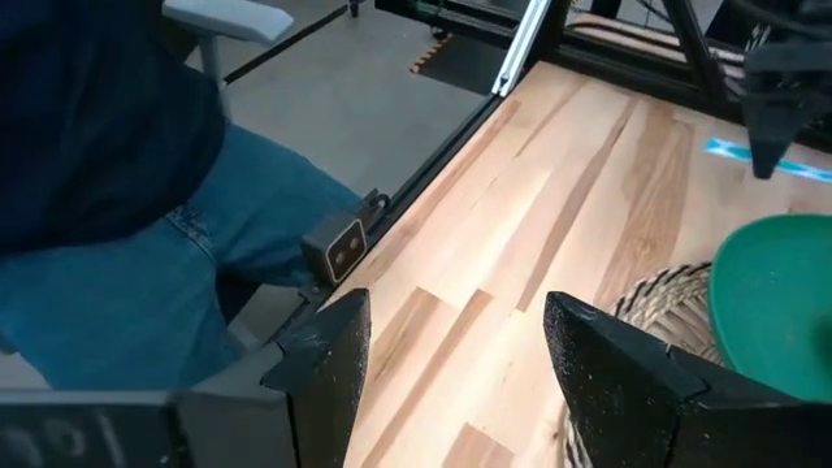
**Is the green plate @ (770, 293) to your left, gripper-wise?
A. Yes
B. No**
B.

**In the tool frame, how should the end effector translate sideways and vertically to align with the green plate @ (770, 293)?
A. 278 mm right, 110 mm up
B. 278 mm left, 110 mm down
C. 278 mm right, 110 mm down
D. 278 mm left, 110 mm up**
C.

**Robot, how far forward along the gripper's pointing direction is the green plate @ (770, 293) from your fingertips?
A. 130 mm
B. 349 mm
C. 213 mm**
C.

